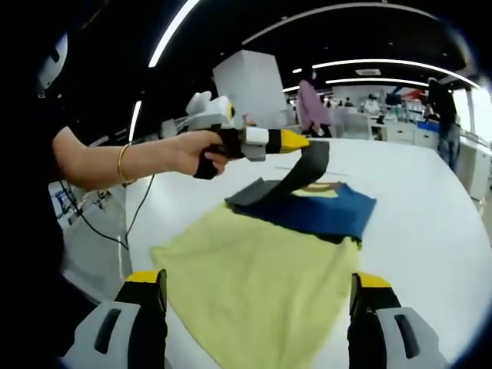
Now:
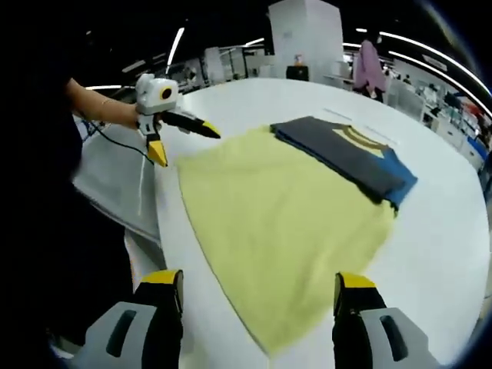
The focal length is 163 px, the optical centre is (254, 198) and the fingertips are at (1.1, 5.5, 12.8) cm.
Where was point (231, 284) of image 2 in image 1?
[219, 352]
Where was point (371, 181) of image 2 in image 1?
[328, 224]
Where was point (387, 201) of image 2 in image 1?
[347, 237]
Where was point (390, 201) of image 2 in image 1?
[351, 235]
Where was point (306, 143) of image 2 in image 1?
[260, 210]
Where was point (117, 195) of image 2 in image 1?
[101, 284]
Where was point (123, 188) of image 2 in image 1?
[106, 277]
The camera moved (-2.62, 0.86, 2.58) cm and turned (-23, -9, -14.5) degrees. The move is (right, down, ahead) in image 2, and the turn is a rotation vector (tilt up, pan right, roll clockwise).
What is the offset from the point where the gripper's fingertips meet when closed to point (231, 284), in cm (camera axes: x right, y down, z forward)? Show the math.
In image 1: (219, 352)
Lens distortion: too large to triangulate
Depth by eye ≈ 15.1 cm
Right of the camera ≈ -2.4 cm
Down from the camera ≈ 8.9 cm
Offset = (right, down, depth) - fingertips = (-2.4, 8.9, 15.1) - (1.1, 5.5, 12.8) = (-3.5, 3.4, 2.3) cm
Between the fingers? no
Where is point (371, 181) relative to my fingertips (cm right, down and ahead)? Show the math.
In image 1: (328, 224)
Lens distortion: too large to triangulate
Depth by eye ≈ 21.4 cm
Right of the camera ≈ 18.8 cm
Down from the camera ≈ -2.7 cm
Offset = (right, down, depth) - fingertips = (18.8, -2.7, 21.4) - (1.1, 5.5, 12.8) = (17.7, -8.2, 8.6) cm
Between the fingers? no
